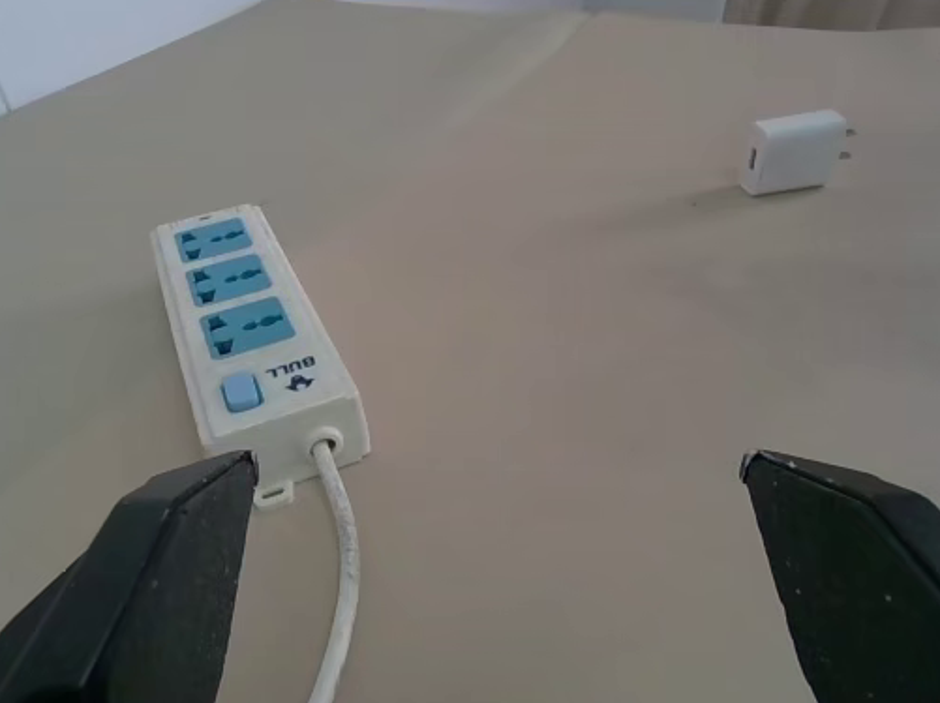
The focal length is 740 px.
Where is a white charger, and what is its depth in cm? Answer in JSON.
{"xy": [794, 150], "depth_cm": 39.7}
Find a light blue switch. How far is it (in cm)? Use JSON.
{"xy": [241, 388], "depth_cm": 25.7}
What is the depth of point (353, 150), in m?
0.507
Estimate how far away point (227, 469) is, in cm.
9.5
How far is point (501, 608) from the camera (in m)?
0.235
